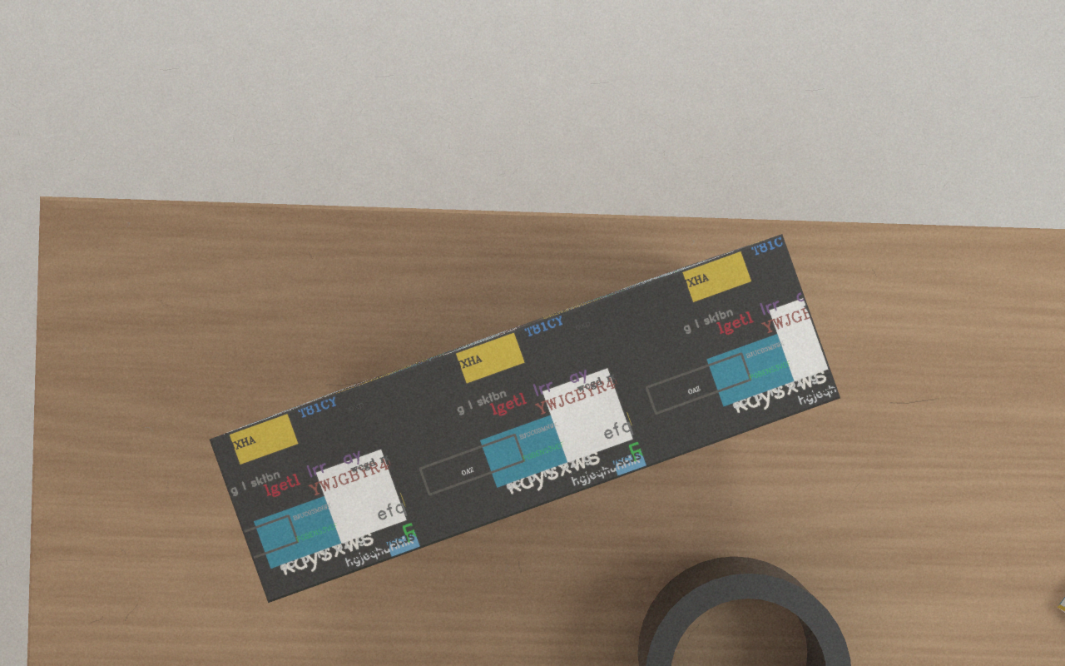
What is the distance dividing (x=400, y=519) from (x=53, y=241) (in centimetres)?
35.6

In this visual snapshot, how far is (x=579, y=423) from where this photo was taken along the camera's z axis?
17.68 inches

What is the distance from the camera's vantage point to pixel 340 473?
449 mm

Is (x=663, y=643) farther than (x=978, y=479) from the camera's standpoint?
No

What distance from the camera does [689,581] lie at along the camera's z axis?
693 mm

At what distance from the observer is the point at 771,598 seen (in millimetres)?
674

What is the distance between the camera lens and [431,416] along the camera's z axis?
0.45 m

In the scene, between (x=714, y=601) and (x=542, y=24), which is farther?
(x=542, y=24)

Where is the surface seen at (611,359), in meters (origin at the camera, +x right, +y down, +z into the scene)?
(0.026, 0.008, 0.449)

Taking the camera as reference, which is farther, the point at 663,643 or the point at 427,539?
the point at 663,643

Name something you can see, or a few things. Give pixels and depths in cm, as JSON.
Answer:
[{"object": "box", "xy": [524, 417], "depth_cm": 44.9}]

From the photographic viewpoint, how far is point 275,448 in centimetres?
44.9

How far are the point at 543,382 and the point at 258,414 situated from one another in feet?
1.02

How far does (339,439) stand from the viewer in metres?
0.45

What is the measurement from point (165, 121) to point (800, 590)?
979 millimetres

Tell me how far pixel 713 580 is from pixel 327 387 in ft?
0.72

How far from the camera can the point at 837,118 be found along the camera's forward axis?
1.44 m

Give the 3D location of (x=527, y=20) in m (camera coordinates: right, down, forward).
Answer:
(-0.006, -0.323, 1.435)
